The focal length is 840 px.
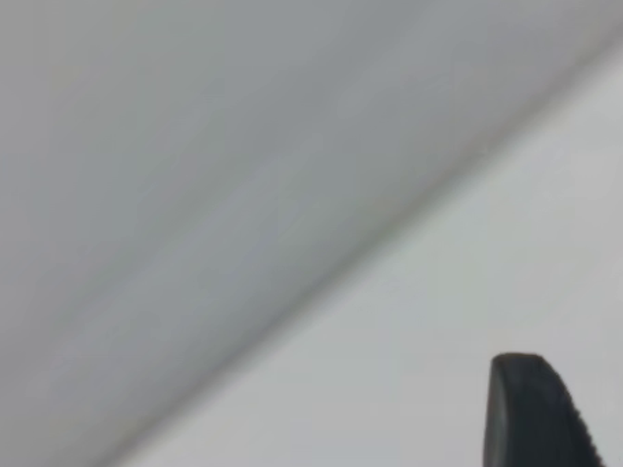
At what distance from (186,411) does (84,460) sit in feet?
0.189

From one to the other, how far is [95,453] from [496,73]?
0.858 feet

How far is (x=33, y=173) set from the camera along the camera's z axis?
324mm

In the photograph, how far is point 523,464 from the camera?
0.301 feet

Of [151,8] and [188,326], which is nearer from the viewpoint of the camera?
[151,8]

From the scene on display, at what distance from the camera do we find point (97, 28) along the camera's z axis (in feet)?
0.950

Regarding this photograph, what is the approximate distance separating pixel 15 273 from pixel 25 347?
49 mm

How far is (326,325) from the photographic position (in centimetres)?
37.6

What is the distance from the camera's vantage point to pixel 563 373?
0.329 metres

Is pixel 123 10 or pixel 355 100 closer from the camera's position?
pixel 123 10

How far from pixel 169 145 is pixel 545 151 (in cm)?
16.5

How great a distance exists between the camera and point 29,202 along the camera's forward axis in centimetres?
33.4

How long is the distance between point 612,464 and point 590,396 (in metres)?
0.026

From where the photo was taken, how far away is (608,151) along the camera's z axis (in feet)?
1.183

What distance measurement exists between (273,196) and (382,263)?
6.8cm

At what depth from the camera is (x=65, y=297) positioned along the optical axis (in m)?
0.386

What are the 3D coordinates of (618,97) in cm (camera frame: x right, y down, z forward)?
(13.5, -6.0, 36.9)

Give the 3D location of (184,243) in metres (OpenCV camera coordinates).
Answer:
(-0.062, 0.005, 0.407)

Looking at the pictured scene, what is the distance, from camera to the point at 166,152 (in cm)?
35.3

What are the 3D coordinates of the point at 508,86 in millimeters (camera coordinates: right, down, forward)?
(94, -70, 398)
